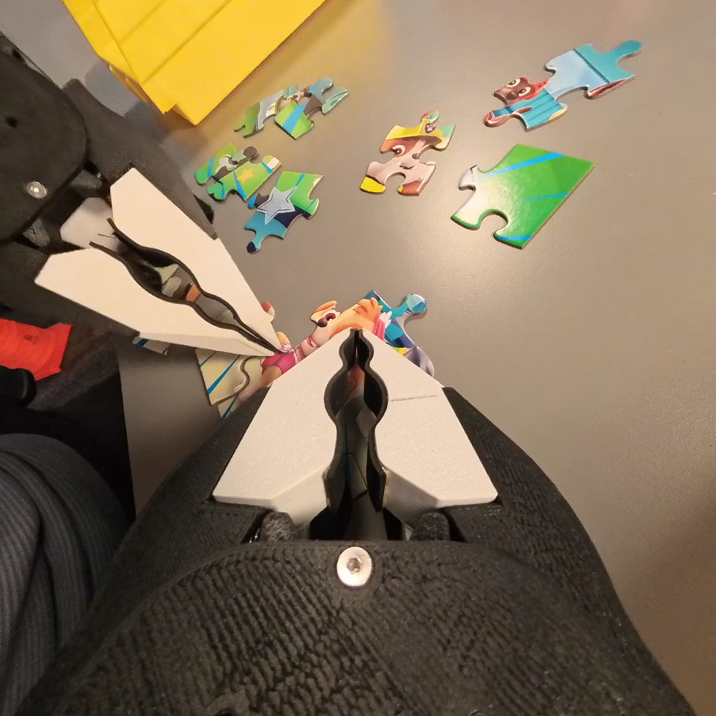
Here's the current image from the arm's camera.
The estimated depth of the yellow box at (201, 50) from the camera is 28.5 cm.
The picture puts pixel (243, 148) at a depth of 27.9 cm.
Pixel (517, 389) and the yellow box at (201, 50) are 40.6 cm apart.
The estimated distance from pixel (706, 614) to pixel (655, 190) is 16.6 cm.
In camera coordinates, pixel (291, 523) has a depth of 6.0 cm.
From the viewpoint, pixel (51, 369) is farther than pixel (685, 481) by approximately 137.0 cm.
